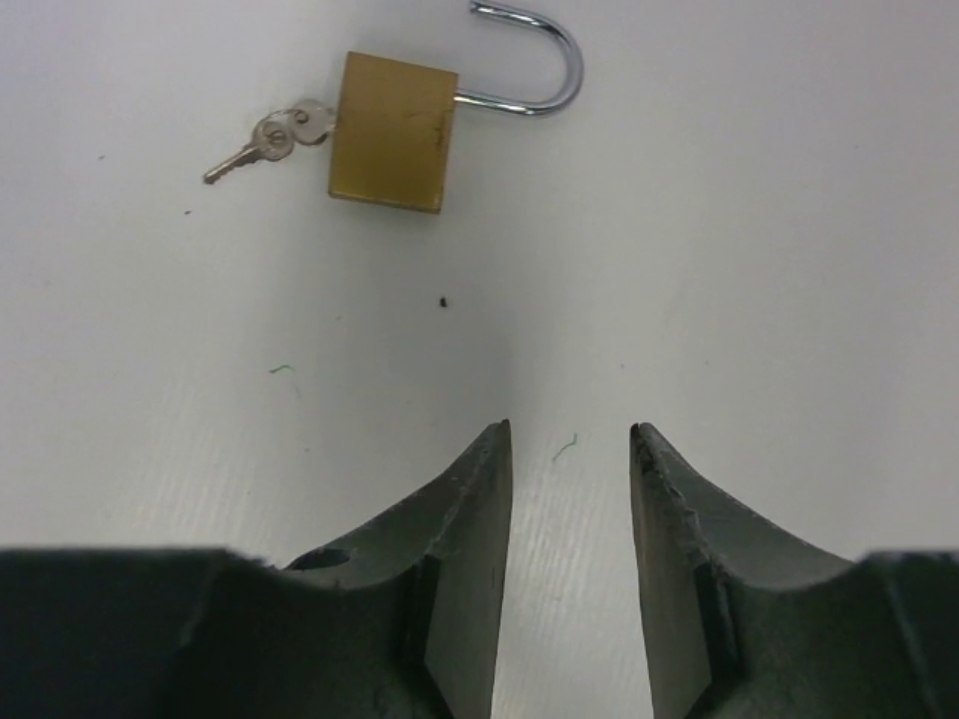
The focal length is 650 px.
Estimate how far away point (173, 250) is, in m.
0.287
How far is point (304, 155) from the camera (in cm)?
30.0
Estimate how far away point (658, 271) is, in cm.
32.9
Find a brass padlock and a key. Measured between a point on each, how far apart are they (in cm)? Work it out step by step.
Brass padlock: pixel (387, 126), depth ≈ 29.2 cm
Key: pixel (268, 149), depth ≈ 29.5 cm
Offset across the image ≈ 5.6 cm
Depth offset = 29.5 - 29.2 = 0.3 cm
Distance = √(offset across the image² + depth offset²) = √(5.6² + 0.3²) = 5.6 cm
